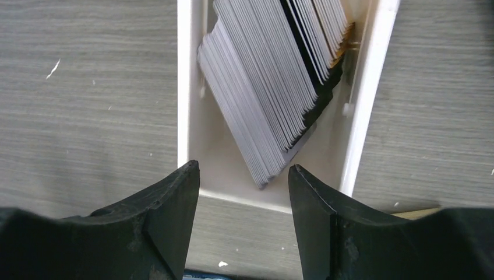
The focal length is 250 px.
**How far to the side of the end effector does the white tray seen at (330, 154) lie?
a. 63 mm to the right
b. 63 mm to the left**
a.

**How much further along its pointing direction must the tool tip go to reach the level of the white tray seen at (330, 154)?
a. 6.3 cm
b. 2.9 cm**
b.

